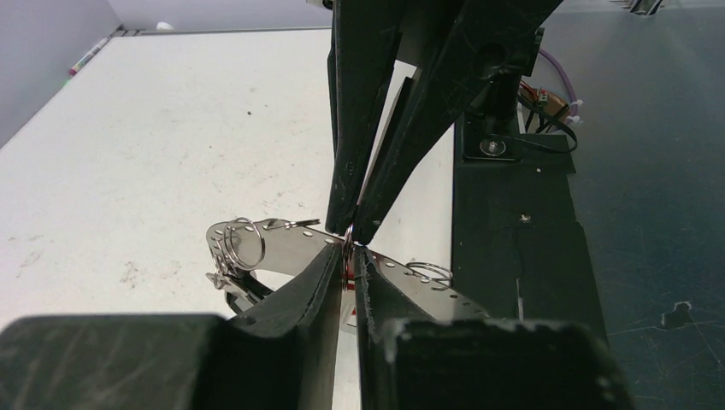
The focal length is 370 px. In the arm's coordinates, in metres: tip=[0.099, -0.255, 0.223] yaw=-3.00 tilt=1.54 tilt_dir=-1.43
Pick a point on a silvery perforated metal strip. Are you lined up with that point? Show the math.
Silvery perforated metal strip: at (295, 243)
Where the gripper would land if lowered vertically: (347, 251)
Gap right in the picture ≈ -0.021 m
Gap up in the picture ≈ 0.005 m
Picture right, in the arm's axes = (cos(yaw), sin(yaw)) = (cos(-3.00), sin(-3.00)) = (-0.990, -0.141)
Picture up, in the arm's axes = (-sin(yaw), cos(yaw)) = (0.141, -0.990)
Move = gap right × picture right + gap up × picture up = -0.021 × (-0.990, -0.141) + 0.005 × (0.141, -0.990) = (0.021, -0.002) m
Target = tip + move = (0.099, -0.255) + (0.021, -0.002) = (0.120, -0.257) m
Length of the move = √(0.021² + (-0.002)²) = 0.021 m
Lined up (within 0.02 m)? 0.021 ≥ 0.02, so no
